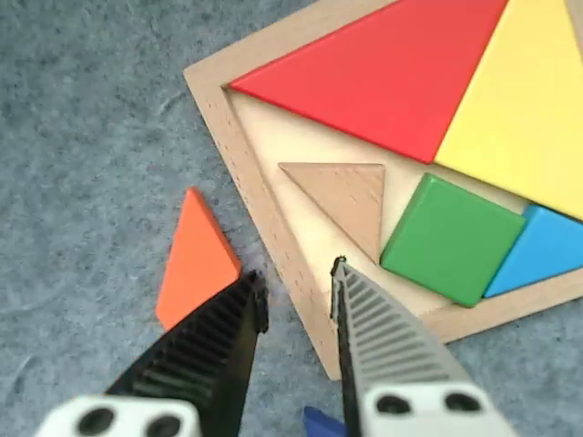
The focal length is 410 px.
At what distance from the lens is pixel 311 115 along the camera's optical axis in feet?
0.42

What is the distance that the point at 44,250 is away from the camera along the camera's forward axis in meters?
0.16

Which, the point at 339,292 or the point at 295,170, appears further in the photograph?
the point at 295,170

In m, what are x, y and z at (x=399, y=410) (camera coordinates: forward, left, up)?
(0.076, -0.020, -0.035)

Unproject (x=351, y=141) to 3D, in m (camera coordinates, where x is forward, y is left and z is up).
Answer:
(0.137, -0.020, 0.026)

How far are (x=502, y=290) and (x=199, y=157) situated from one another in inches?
4.43

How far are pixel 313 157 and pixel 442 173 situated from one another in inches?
1.67

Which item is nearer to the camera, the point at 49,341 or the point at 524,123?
the point at 524,123

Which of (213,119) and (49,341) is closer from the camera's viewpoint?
(213,119)

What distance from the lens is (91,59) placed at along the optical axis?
13.8 centimetres

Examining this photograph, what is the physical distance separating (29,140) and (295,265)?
10.4cm

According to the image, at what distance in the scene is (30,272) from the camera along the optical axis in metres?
0.16

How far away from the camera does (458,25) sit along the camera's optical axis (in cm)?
12.0

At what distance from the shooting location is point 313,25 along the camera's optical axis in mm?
123

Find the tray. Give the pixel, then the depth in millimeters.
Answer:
[247,174], 135 millimeters

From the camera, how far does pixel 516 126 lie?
0.13 metres

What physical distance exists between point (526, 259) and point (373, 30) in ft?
0.29

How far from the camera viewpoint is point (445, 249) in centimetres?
13.5
